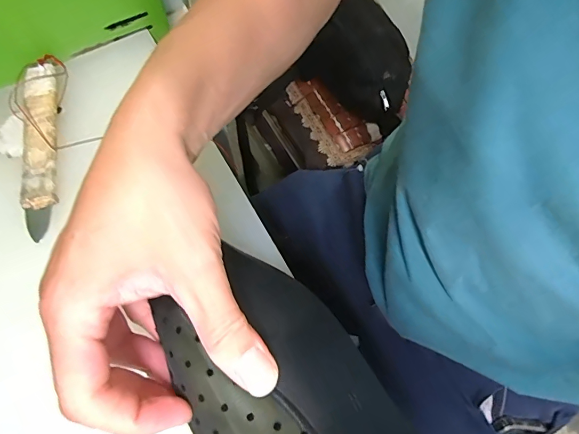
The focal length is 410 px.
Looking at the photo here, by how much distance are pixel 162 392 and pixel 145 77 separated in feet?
0.55

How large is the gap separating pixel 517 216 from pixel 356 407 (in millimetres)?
140

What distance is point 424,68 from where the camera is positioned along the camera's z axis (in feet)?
0.80

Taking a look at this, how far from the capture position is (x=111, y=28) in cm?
37.9

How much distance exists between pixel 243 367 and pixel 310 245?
321 mm

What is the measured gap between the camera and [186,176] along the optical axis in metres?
0.19

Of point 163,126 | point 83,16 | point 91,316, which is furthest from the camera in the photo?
point 83,16

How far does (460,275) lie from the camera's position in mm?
283

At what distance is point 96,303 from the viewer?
7.00 inches

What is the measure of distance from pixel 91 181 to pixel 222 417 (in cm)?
12.9

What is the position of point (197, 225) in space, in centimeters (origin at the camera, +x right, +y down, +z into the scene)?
(-4.3, 0.4, 18.8)

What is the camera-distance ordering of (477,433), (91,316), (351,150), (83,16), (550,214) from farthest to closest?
(351,150) → (477,433) → (83,16) → (550,214) → (91,316)

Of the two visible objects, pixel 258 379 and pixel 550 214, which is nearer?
pixel 258 379

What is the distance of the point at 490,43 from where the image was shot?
19.4 centimetres

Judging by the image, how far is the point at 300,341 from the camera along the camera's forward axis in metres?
0.23

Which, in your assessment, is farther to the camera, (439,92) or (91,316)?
(439,92)

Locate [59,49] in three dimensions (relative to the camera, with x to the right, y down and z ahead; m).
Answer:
(-0.210, -0.153, 0.371)

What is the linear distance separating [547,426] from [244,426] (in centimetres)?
38.3

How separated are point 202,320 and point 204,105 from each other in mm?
114

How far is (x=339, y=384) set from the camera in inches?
8.49

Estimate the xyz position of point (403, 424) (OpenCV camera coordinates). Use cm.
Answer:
(5.9, 10.8, 21.2)

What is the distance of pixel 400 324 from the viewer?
1.206 ft

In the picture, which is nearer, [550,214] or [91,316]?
[91,316]
